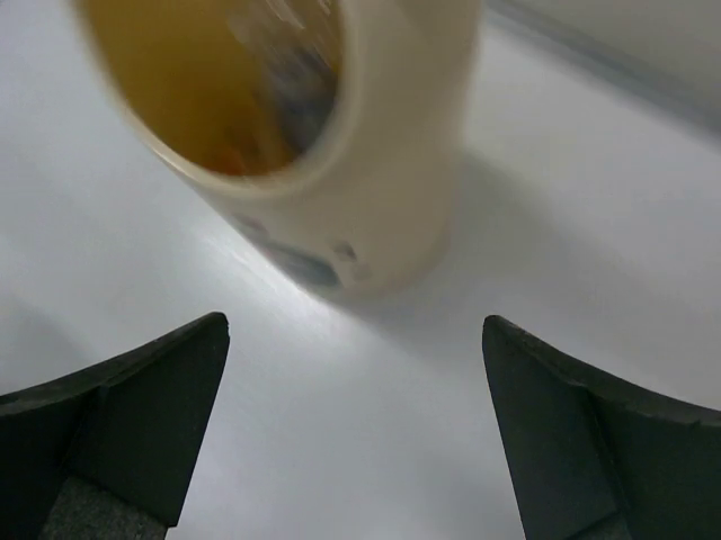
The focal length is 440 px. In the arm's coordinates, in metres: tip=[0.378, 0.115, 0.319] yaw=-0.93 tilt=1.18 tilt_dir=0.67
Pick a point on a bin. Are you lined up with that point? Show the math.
Bin: at (383, 169)
Going straight down, the gripper lands at: (387, 377)
Gap right in the image ≈ 0.009 m
Gap up in the image ≈ 0.076 m
Image right, in the arm's axes = (cos(yaw), sin(yaw)) = (cos(-0.93), sin(-0.93)) = (0.598, -0.802)
Image up, in the arm's axes = (-sin(yaw), cos(yaw)) = (0.802, 0.598)
Move = gap right × image right + gap up × image up = 0.009 × (0.598, -0.802) + 0.076 × (0.802, 0.598) = (0.066, 0.038) m
New position = tip + move = (0.378, 0.115) + (0.066, 0.038) = (0.444, 0.153) m
Length of the move = √(0.066² + 0.038²) = 0.076 m
Lined up (within 0.02 m)? 0.076 ≥ 0.02, so no
